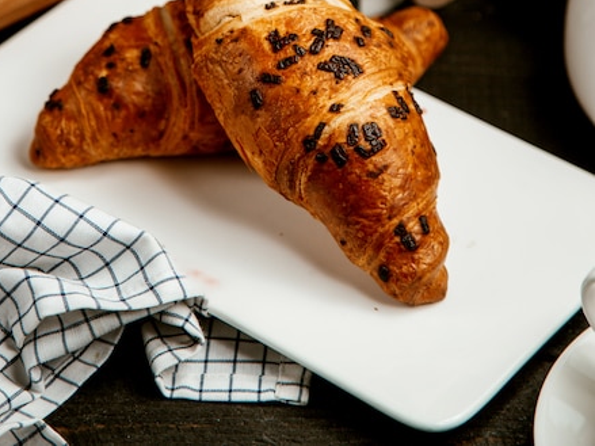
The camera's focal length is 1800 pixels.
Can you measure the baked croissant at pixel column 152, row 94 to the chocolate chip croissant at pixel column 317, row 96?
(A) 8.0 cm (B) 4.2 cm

A

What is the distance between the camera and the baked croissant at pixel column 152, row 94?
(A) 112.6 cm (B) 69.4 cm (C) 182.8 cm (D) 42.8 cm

B

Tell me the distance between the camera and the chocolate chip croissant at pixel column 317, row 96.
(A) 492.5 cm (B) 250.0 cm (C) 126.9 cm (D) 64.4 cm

D

